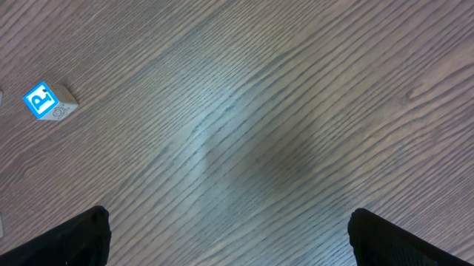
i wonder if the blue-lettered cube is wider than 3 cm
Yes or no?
Yes
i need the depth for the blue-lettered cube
24.8 cm
